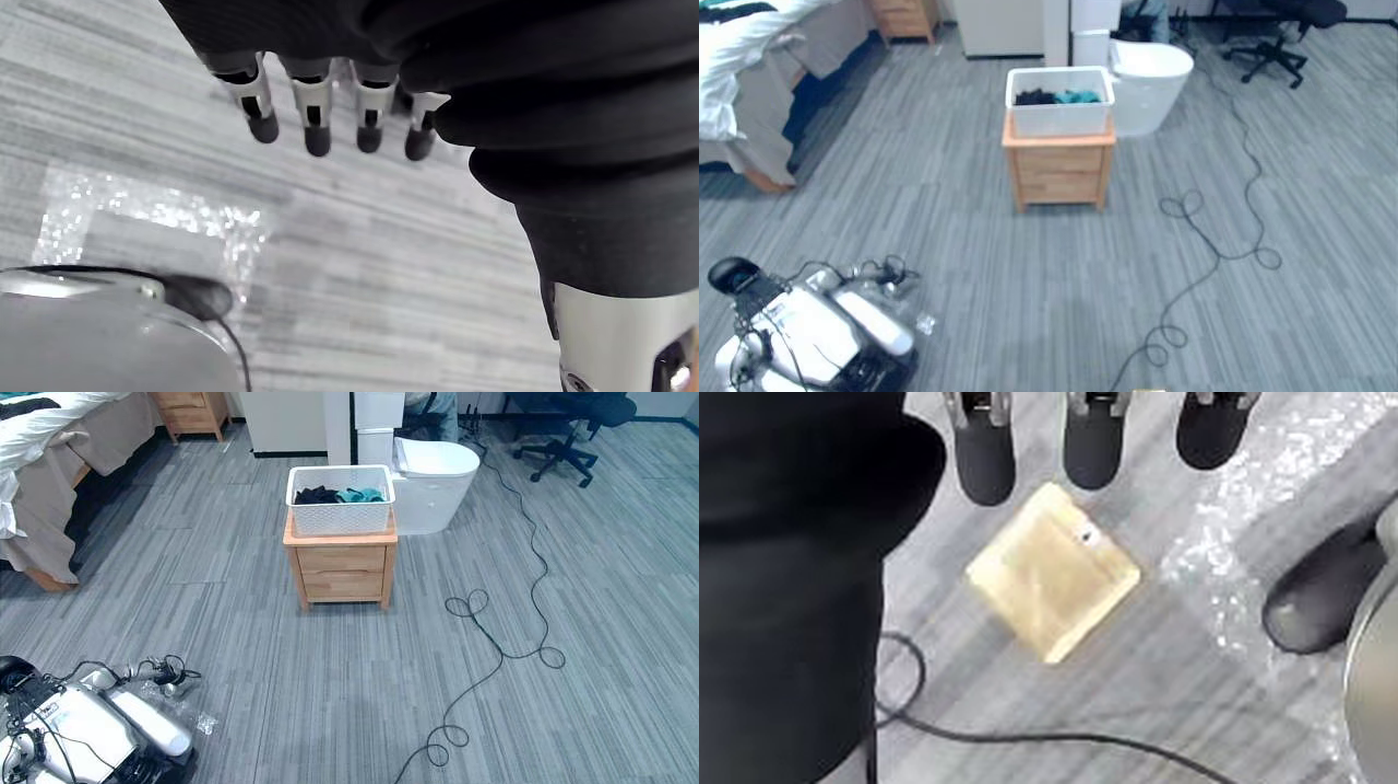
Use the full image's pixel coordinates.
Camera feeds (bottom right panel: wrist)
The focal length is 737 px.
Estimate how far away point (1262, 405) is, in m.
0.56
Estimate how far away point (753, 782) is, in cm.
6.8
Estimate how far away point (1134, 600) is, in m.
0.60
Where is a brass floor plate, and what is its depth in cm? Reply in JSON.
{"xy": [1056, 578], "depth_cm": 61.0}
